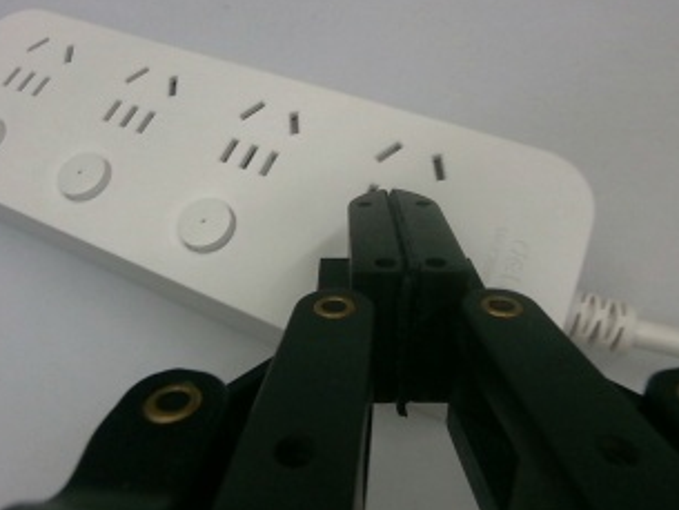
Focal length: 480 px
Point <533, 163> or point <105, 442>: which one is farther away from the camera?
point <533, 163>
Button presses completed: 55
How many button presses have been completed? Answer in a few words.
55 button presses
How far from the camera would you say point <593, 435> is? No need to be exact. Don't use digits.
fifty-three millimetres
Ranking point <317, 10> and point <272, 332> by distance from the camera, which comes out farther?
point <317, 10>
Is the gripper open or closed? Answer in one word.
Closed
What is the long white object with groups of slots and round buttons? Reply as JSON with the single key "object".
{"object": "power strip"}
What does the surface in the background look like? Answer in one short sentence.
It is a plain, pale grey surface.
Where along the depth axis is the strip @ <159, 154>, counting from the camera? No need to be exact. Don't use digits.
one hundred forty-one millimetres
